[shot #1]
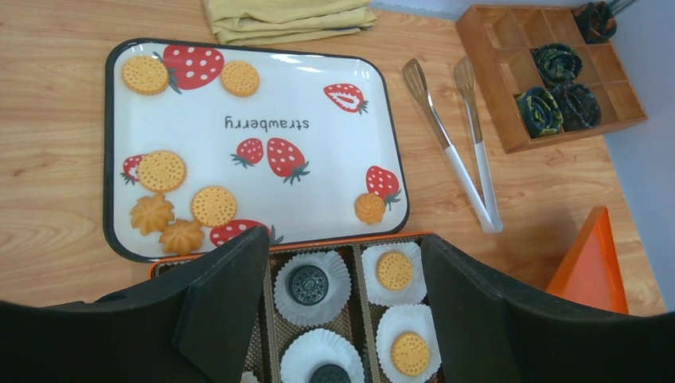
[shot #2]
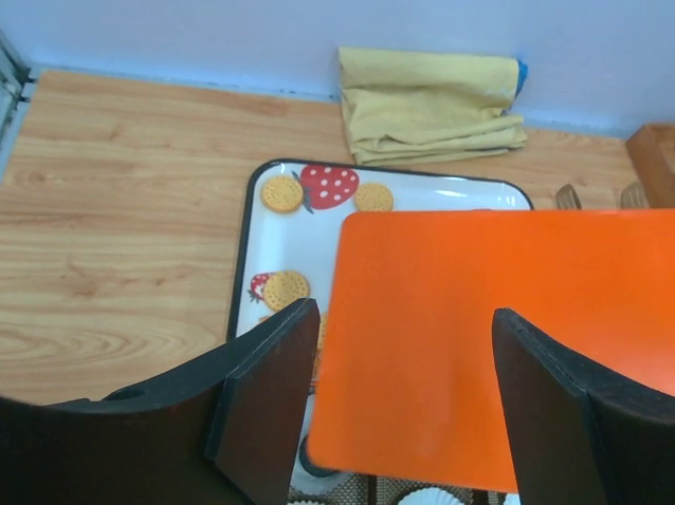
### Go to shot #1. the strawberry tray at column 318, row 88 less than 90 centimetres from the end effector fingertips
yes

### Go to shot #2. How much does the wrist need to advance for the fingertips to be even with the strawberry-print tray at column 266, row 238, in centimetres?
26.2 centimetres

